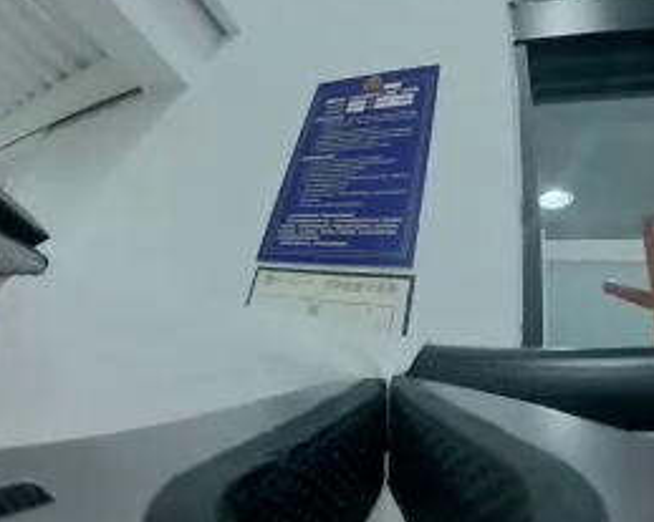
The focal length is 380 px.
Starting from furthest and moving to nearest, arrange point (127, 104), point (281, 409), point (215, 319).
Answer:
point (127, 104) > point (215, 319) > point (281, 409)

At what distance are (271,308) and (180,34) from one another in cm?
108.5

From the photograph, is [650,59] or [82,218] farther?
[82,218]

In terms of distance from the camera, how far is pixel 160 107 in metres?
1.263

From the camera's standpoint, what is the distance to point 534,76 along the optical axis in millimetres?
1007

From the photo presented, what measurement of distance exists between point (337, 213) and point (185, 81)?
92.3 cm

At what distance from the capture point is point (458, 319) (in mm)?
504

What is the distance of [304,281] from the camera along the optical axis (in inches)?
25.41

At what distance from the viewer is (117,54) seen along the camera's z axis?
116.1cm

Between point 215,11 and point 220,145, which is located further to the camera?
point 215,11

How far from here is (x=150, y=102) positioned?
4.363 feet

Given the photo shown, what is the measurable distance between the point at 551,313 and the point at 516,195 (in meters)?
0.356

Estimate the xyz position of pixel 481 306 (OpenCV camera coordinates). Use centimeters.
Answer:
(20.7, 6.7, 49.6)

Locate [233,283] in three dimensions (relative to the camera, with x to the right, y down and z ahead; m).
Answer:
(-0.174, 0.044, 0.724)

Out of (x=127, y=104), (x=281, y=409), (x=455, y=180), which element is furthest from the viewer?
(x=127, y=104)

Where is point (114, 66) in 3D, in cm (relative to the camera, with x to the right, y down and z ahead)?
(-97.3, -81.7, 148.4)

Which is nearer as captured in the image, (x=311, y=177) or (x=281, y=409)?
(x=281, y=409)

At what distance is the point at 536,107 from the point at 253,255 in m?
0.994

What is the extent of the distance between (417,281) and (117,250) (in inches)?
32.10

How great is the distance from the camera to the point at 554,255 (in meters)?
0.788

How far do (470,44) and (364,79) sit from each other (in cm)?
25.0

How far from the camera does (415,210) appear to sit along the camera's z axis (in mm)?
595

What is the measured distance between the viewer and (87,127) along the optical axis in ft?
5.144
